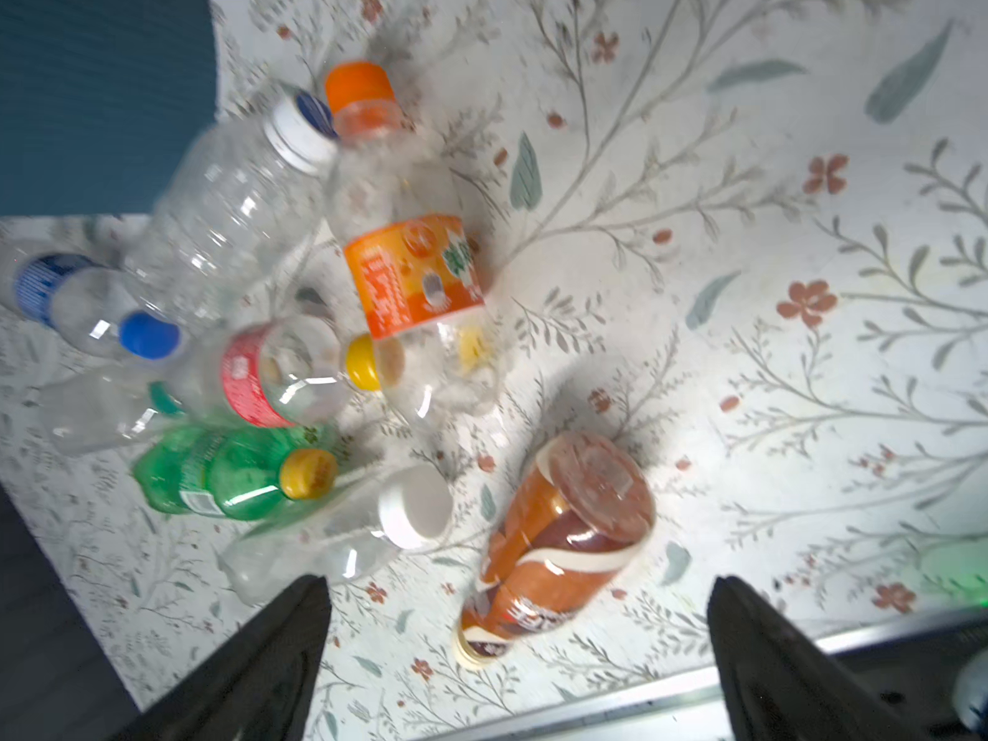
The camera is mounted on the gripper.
**A stop to keep the orange-brown label at (411, 261) from being dragged toward the gripper should go on which side of the orange-brown label at (411, 261), left or right, in the camera's view?**
right

**Which side of the green bottle at (220, 474), left or right in the camera view, faces away from the orange-brown label at (411, 261)?**
left

**To focus on the brown bottle at (576, 523) instead of the green bottle at (220, 474), should a photographer set the lens farther or nearer?**
nearer

**Would the centre of the photo get closer to the green bottle at (220, 474) if the green bottle at (220, 474) were nudged slightly leftward?**
no

**Would the green bottle at (220, 474) need a longer hook than the brown bottle at (576, 523) to pull it in to the camera?**
yes

